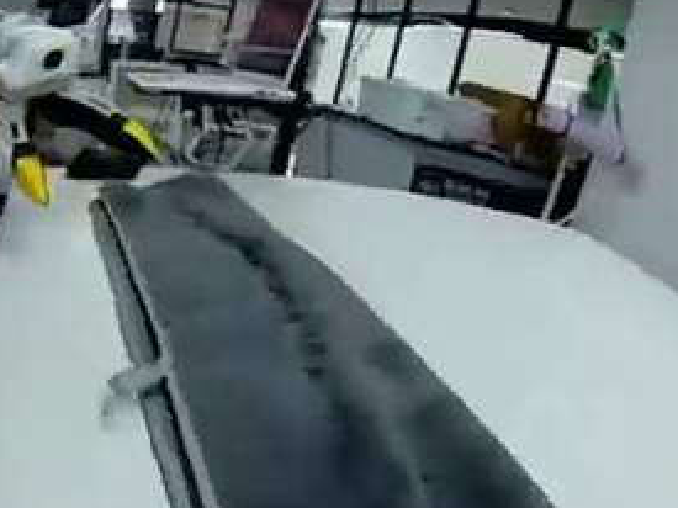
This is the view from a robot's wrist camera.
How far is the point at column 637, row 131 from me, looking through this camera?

Somewhere near 2.45 m.

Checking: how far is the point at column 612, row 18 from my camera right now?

3.18 m from the camera.

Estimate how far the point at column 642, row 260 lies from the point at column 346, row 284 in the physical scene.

roughly 2.58 m

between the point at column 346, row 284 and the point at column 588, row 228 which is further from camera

Farther: the point at column 588, row 228

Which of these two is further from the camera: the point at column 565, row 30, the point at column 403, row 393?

The point at column 565, row 30 is farther.

